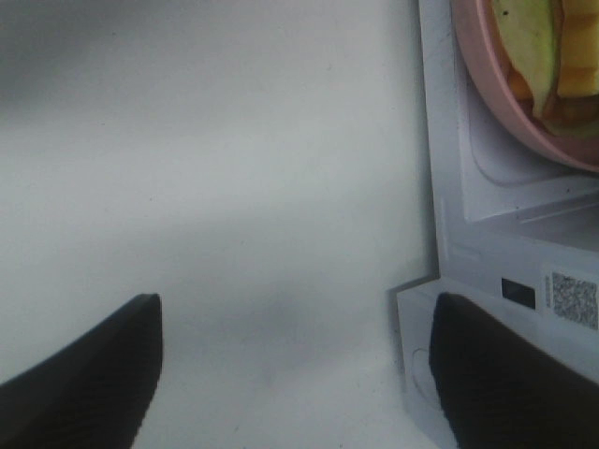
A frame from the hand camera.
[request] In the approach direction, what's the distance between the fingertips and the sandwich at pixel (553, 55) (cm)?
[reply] 15.6 centimeters
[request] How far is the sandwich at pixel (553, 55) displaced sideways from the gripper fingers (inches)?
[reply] Right by 5.4 inches
